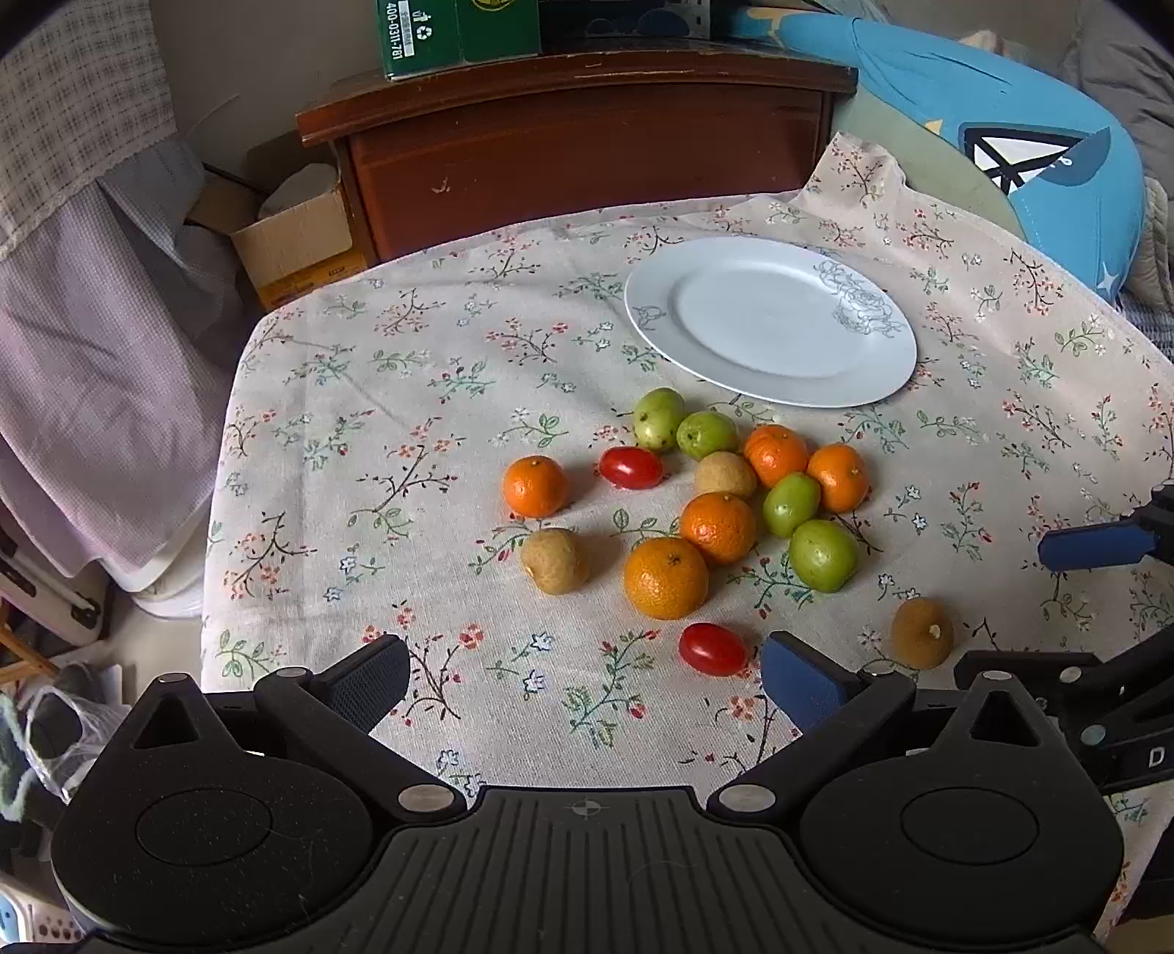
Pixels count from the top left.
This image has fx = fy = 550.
[request] Compared to the cardboard box at (299, 249), is the white plate at (776, 323) more to the left or to the right in this photo?
[reply] Right
[request] what's the camera-frame offset from the orange at (666, 577) to the red cherry tomato at (706, 647) (left/right, up/down, forward/back)?
[reply] 1.5 cm right, 2.6 cm down and 0.9 cm back
[request] From the camera's viewpoint, does the red cherry tomato at (706, 647) sit closer or farther than the cardboard box at (299, 249)?
[reply] Closer
[request] relative to the camera, is the white plate at (776, 323) farther or closer than the orange at (666, 577)?
[reply] Farther
[request] If the robot picked up the cardboard box at (299, 249) and carried it over to the orange at (666, 577), would it move up or down in the image?
[reply] Down
[request] Looking at the gripper camera image, is the red cherry tomato at (706, 647) narrower than 3 cm? Answer yes or no.
[reply] Yes
